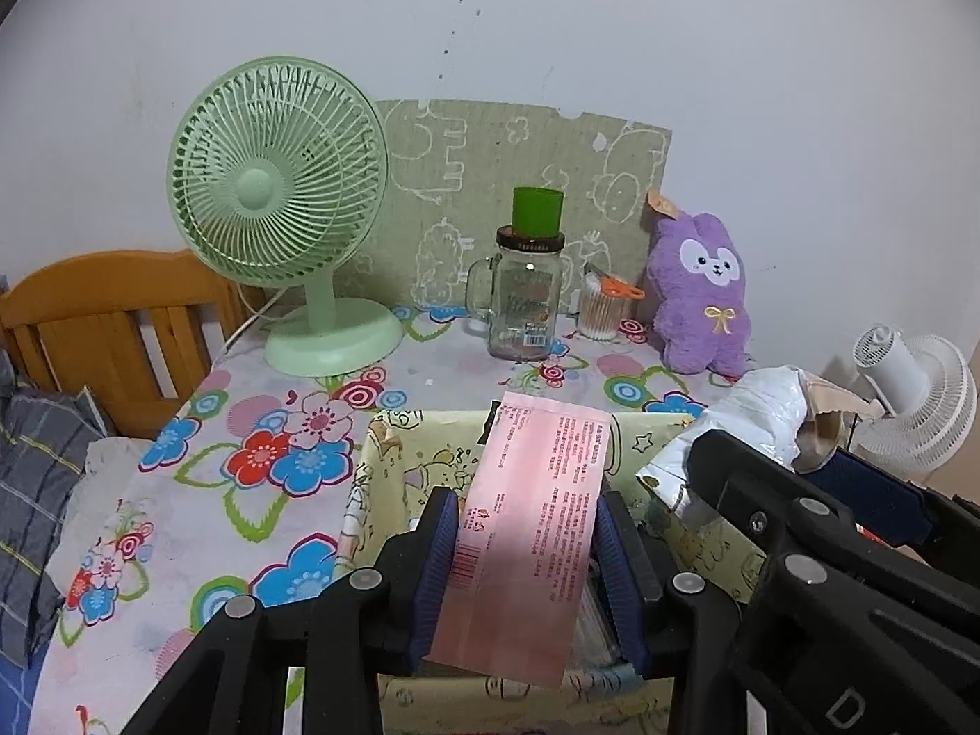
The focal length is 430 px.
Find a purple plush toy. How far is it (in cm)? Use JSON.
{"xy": [693, 268], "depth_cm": 47.6}
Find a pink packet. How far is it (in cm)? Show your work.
Location: (524, 539)
Endpoints: (461, 523), (588, 553)
Span in the image = √((588 - 461)² + (553 - 523)²) = 130 px
Actual span ≈ 3.6 cm
Depth = focal length × actual span / span in the image = 430 × 3.6 / 130 = 11.9 cm
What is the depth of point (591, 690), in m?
0.119
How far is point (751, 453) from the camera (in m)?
0.092
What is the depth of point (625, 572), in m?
0.082
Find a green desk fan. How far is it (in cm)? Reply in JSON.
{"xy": [276, 168], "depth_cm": 26.0}
